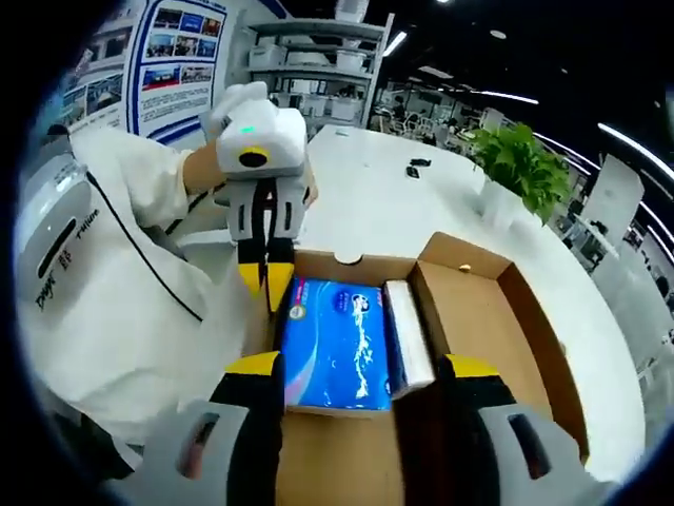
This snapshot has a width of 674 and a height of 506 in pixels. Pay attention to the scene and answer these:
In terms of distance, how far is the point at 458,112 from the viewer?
4.119 m

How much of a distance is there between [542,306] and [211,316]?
620 mm

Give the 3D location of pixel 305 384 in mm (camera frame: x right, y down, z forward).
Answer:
(-39, 100, 152)

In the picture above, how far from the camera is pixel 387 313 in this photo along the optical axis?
8.91 inches

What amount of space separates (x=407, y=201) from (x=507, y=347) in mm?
456

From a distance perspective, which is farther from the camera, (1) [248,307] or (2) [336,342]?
(1) [248,307]

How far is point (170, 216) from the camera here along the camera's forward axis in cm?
33.0

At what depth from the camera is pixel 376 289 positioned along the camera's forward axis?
0.248 meters

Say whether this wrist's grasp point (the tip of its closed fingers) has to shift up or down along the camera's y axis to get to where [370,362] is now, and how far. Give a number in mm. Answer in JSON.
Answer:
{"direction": "down", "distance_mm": 37}

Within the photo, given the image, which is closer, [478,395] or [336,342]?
[478,395]

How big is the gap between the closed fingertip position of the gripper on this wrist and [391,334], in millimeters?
85

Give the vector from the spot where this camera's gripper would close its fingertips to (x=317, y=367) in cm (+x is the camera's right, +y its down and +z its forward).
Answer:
(-4.2, 3.5, 3.7)

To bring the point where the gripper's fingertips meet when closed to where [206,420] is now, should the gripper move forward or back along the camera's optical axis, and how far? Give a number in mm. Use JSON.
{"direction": "back", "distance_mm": 85}

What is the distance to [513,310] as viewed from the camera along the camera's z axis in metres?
0.239

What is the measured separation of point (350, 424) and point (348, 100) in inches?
98.16

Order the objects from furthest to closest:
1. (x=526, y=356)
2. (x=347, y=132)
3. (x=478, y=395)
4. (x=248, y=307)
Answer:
1. (x=347, y=132)
2. (x=248, y=307)
3. (x=526, y=356)
4. (x=478, y=395)

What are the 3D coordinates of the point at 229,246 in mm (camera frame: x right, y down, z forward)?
(-284, -25, 443)

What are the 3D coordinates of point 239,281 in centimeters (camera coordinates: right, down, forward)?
(-16.4, 3.5, 28.4)

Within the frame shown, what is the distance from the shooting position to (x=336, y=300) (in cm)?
22.1

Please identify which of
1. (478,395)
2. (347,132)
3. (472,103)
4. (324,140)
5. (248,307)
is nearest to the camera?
(478,395)

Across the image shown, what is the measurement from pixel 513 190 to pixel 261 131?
63.8 cm

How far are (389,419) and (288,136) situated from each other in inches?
10.83

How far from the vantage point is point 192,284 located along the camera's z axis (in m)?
0.296

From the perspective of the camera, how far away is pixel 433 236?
0.230 metres

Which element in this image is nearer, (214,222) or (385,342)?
(385,342)

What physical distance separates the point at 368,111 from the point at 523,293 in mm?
2191

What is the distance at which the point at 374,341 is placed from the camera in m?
0.196
